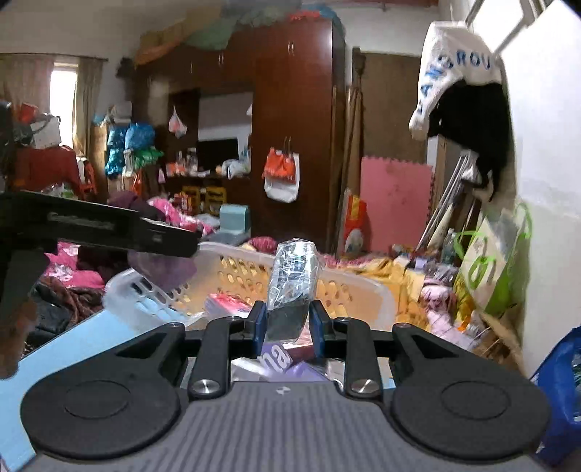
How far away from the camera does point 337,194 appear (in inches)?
96.86

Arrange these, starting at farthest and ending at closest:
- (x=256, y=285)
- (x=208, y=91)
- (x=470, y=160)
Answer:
(x=208, y=91) > (x=470, y=160) > (x=256, y=285)

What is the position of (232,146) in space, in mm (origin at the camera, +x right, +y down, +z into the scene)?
(-610, -1063, 2806)

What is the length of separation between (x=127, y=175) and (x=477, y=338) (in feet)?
11.002

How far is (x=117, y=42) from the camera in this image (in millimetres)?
2494

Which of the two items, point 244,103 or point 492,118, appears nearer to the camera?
point 492,118

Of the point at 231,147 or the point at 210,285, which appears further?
the point at 231,147

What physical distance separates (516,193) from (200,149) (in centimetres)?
307.7

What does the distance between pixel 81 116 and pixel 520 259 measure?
4309 mm

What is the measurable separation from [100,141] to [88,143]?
235 mm

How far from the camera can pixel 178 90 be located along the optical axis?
8.372 feet

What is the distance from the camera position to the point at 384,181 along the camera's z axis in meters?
2.470

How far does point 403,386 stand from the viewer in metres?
0.054

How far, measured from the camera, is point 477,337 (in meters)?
0.750

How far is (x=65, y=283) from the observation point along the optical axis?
0.853 metres

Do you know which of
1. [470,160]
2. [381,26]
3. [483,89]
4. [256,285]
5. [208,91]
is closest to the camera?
[256,285]

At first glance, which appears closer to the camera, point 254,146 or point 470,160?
point 470,160

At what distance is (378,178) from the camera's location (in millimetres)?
2481

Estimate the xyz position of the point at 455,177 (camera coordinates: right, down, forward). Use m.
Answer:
(1.063, -0.421, 1.447)

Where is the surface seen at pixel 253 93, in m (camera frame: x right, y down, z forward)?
(-0.327, -1.417, 2.275)

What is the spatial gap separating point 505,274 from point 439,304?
28.1 cm

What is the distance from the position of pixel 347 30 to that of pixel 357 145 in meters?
1.364

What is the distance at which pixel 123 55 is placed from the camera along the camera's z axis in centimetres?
267.6
